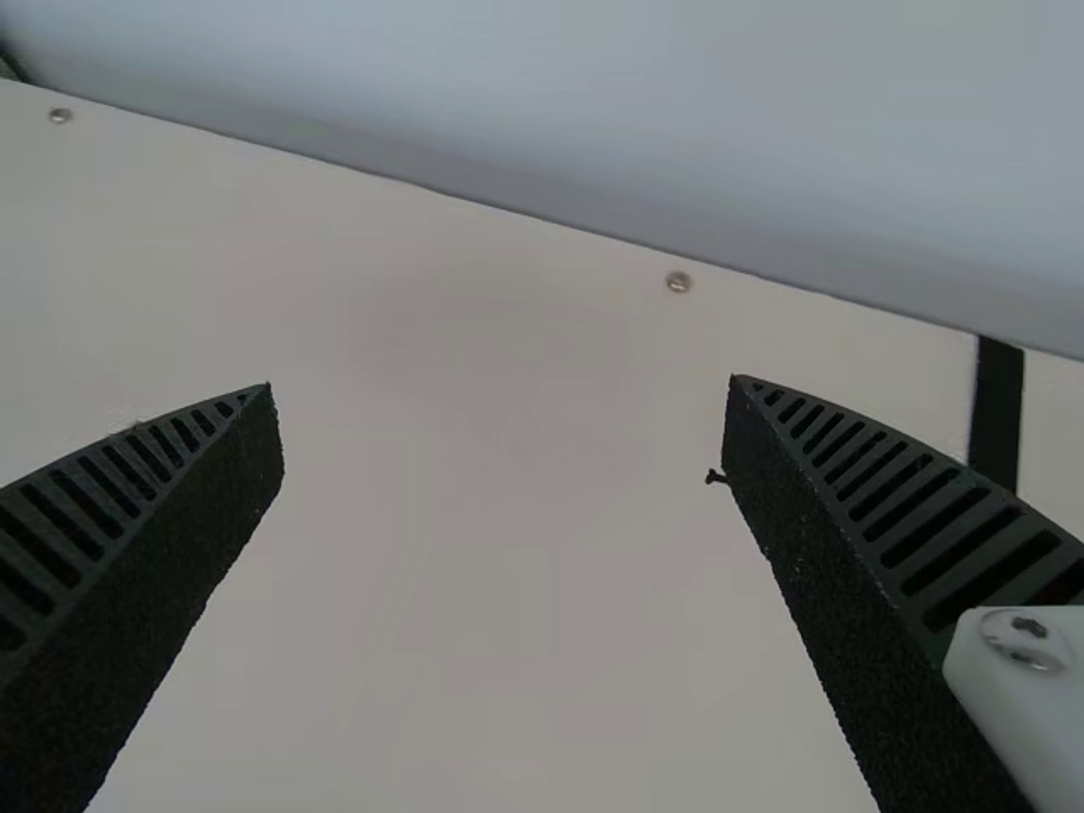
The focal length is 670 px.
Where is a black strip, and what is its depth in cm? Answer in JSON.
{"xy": [1000, 371], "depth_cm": 35.1}
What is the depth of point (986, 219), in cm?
35.2
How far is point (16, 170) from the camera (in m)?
0.443
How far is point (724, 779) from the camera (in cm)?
27.3
